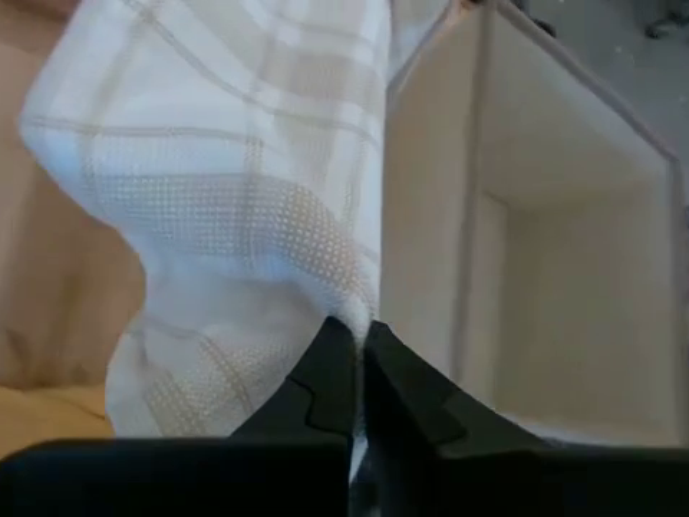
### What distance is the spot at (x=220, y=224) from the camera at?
11.7 cm

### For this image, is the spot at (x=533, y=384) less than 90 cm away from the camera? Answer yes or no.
Yes

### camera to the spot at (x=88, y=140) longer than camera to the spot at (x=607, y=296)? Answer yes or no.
No

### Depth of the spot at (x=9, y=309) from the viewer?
30.0 cm

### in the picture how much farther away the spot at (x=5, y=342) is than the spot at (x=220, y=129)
16.8 cm

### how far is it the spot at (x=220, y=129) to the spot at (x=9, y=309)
26.8 cm

